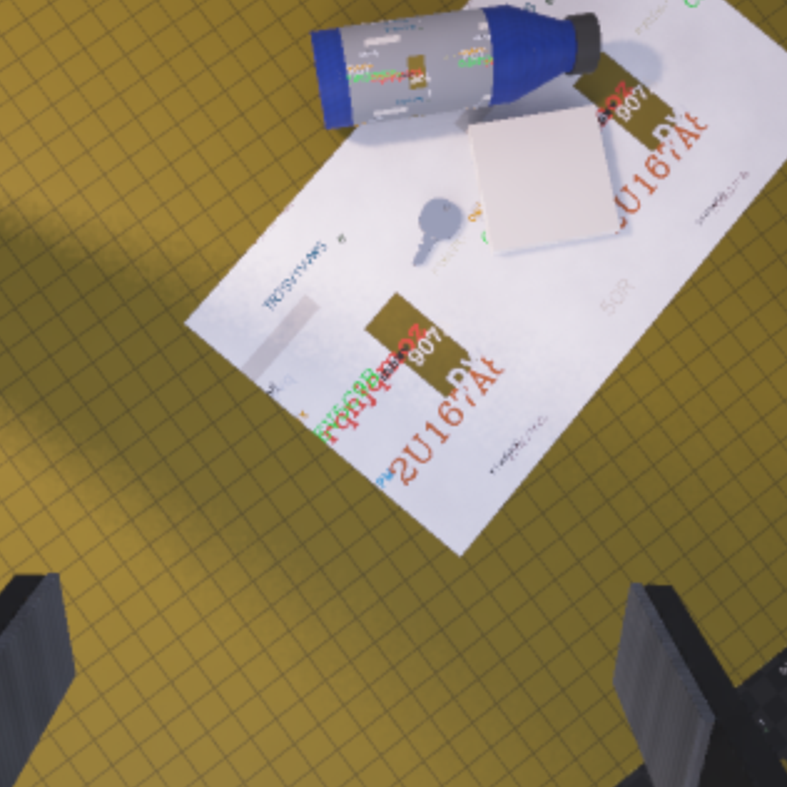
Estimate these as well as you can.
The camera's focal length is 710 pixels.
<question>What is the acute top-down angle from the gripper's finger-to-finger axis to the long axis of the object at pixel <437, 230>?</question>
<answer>61°.</answer>
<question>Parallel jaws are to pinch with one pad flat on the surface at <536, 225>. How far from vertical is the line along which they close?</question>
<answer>0°.</answer>
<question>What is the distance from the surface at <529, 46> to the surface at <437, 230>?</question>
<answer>4 inches.</answer>
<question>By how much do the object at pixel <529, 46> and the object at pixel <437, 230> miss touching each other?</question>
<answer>2 inches.</answer>
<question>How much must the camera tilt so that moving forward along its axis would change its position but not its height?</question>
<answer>85°.</answer>
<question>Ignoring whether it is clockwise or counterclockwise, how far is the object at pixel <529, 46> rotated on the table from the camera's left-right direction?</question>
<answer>9°.</answer>
